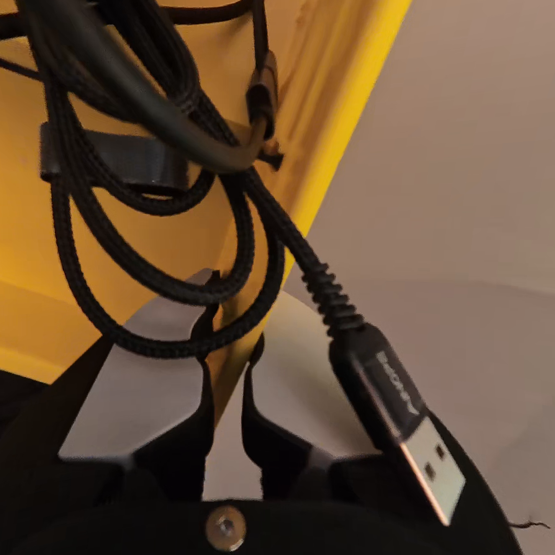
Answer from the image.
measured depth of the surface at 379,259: 193 millimeters
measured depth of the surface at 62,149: 67 millimeters
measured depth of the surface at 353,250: 190 millimeters
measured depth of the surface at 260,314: 82 millimeters
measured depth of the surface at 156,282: 68 millimeters
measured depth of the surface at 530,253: 194 millimeters
